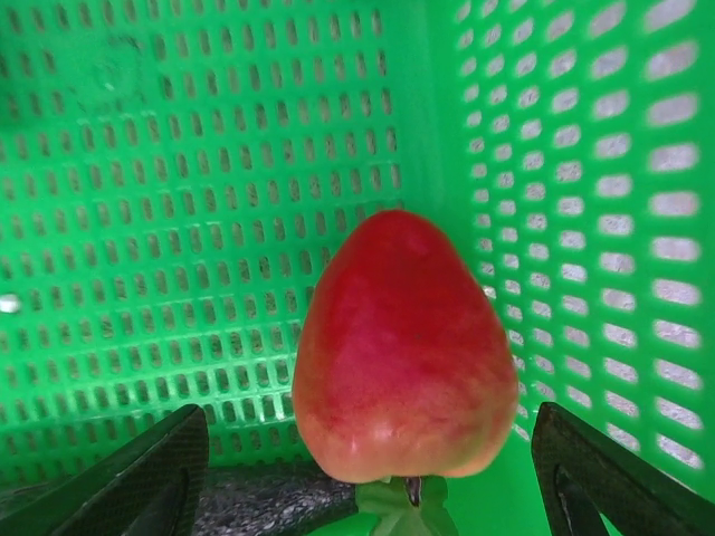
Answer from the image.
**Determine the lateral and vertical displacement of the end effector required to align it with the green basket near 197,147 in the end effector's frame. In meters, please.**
left by 0.054 meters, then up by 0.048 meters

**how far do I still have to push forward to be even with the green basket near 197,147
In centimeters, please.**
approx. 6.6 centimeters

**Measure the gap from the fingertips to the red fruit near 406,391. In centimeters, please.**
approx. 1.1 centimeters

